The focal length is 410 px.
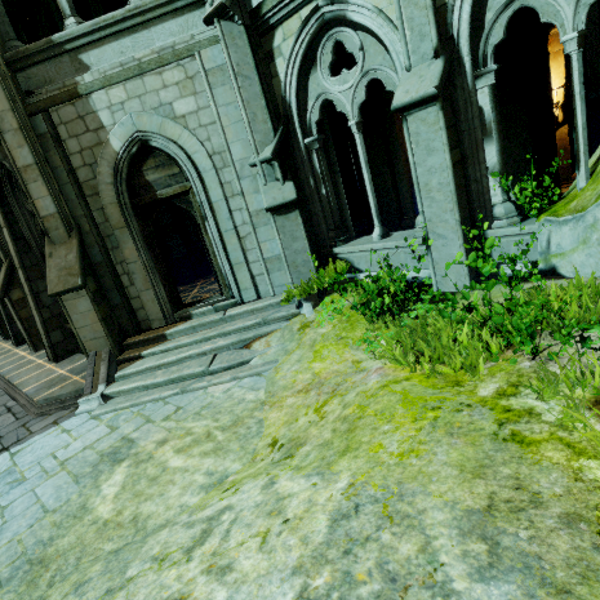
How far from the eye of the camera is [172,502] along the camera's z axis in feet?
15.1

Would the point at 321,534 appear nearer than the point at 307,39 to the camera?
Yes

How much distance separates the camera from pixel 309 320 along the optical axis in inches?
313

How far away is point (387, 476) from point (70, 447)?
5.68 meters

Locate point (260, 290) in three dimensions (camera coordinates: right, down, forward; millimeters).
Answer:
(-934, -183, 9251)

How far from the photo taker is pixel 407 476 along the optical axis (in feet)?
10.5

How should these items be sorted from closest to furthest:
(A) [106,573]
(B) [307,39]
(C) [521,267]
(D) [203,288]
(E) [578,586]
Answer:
(E) [578,586] → (A) [106,573] → (C) [521,267] → (B) [307,39] → (D) [203,288]

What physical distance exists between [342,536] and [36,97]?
9504mm

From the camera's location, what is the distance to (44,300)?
10.4 metres

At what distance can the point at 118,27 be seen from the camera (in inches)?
307

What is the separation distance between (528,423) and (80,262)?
811 cm

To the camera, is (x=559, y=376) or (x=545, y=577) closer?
(x=545, y=577)

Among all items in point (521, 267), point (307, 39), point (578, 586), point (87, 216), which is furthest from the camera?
point (87, 216)

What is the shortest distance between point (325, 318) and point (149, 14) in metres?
6.60

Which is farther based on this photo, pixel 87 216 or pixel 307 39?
pixel 87 216

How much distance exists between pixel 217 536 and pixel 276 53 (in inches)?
309

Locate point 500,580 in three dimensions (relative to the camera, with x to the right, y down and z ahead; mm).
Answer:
(1067, 1514, 2261)

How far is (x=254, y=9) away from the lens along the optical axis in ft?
24.2

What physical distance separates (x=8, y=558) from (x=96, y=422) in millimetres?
2890

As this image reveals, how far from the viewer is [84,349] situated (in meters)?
8.56

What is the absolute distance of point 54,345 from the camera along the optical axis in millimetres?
10523

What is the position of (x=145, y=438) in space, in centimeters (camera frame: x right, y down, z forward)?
(-243, 216, 618)

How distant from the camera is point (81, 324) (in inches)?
332
